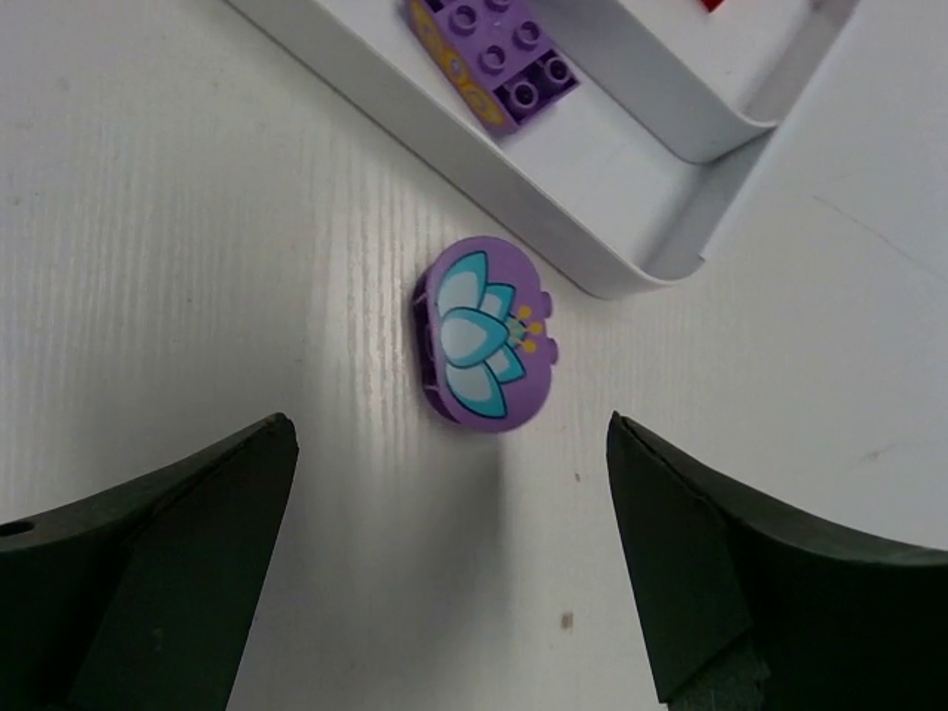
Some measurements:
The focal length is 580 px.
If the photo were rotated a quarter turn clockwise, would the white tray near (624, 215) end up nearer the top or bottom?

bottom

Would the round purple lego near (482, 307) have a bigger row number than the purple brick near (489, 45) in an image array where row 0 is the top?

yes

If the items were listed from top to bottom as they appear in the image, would the purple brick near (489, 45) come before the round purple lego near (482, 307)?

yes

